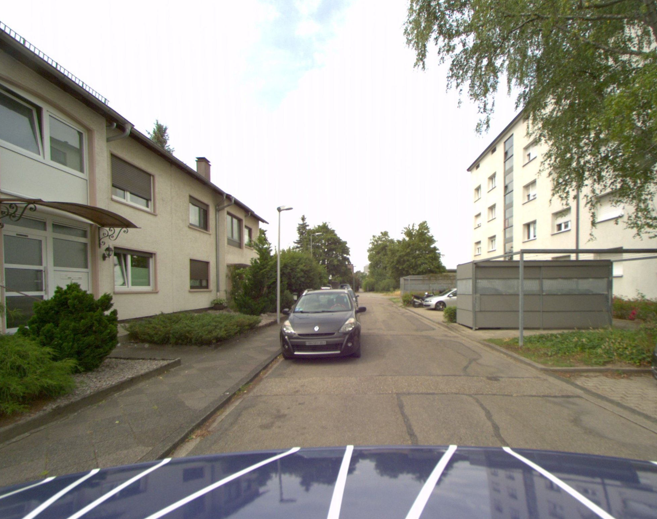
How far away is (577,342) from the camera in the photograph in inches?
250

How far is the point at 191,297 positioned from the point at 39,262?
5695 mm

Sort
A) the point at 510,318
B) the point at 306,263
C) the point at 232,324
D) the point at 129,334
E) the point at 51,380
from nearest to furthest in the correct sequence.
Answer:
1. the point at 51,380
2. the point at 129,334
3. the point at 232,324
4. the point at 510,318
5. the point at 306,263

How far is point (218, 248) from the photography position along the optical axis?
16127 mm

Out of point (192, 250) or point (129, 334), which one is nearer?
point (129, 334)

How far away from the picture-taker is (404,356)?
6.83 metres

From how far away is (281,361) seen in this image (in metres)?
6.20

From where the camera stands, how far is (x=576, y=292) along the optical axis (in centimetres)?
921

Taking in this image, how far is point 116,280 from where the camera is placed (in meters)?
10.0

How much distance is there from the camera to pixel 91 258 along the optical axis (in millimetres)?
8080

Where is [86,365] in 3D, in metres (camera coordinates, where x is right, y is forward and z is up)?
(-3.41, 4.46, -1.53)

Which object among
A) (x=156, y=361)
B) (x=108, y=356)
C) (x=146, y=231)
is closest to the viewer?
(x=108, y=356)

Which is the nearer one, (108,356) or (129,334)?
(108,356)

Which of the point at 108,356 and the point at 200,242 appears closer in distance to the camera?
the point at 108,356

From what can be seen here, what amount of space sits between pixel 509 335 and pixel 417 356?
4396mm

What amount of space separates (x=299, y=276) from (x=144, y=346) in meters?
17.9

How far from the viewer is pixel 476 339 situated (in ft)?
29.1

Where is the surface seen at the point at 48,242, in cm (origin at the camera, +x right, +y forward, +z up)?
(-602, 720, 32)

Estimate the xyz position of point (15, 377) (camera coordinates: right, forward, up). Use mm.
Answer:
(-3161, 3242, -1215)

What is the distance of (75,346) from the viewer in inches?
175

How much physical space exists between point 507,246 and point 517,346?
20.4 m

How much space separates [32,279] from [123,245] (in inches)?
91.6

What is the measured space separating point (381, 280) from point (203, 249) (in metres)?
37.9
